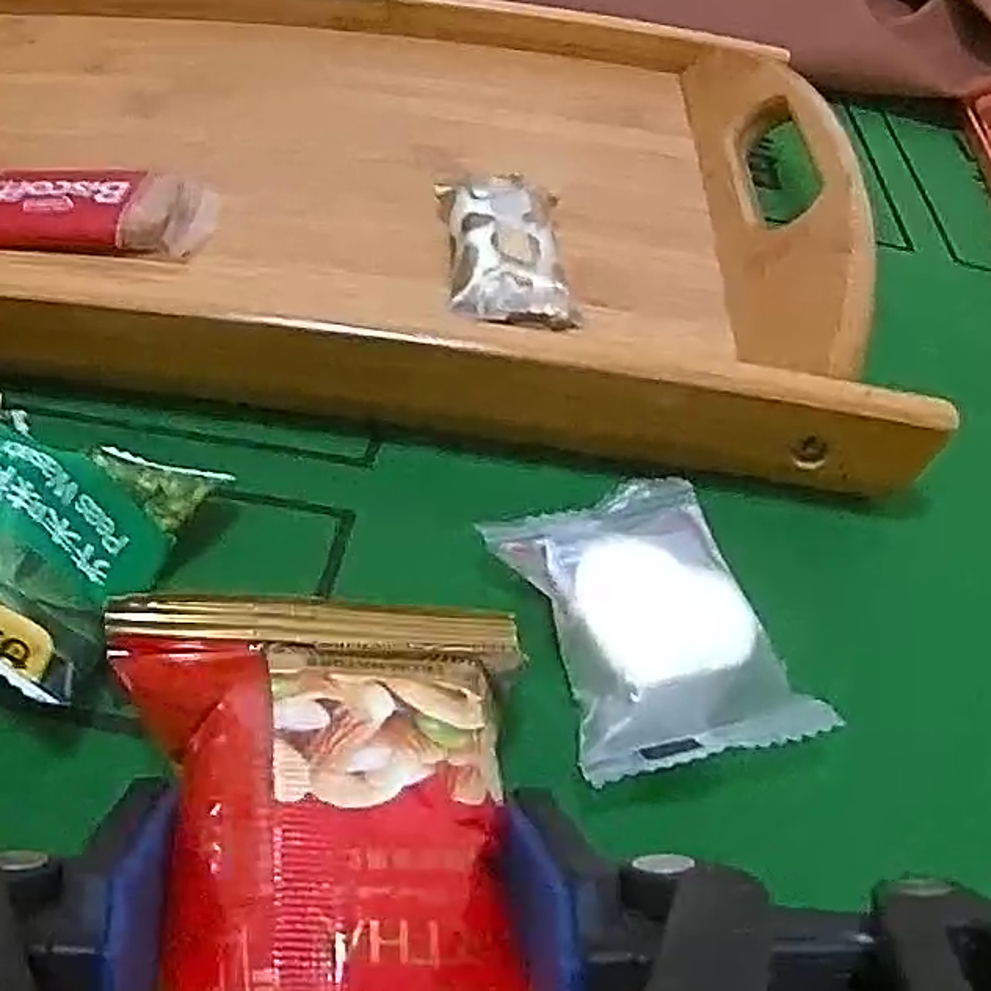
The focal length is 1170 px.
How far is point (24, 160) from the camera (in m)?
0.334
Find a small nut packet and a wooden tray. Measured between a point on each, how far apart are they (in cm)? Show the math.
Small nut packet: at (508, 256), depth: about 26.8 cm
Wooden tray: at (77, 311), depth: about 24.5 cm
Offset in the image plane: about 9.7 cm
Depth offset = 26.8 - 24.5 = 2.3 cm
Total distance = sqrt(offset in the image plane^2 + depth offset^2) = sqrt(9.7^2 + 2.3^2) = 10.0 cm
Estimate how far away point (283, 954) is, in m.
0.116
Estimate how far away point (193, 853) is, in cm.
13.0
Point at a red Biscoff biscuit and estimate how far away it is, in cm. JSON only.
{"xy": [57, 212], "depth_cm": 29.1}
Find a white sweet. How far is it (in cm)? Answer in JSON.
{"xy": [649, 632], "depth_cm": 19.1}
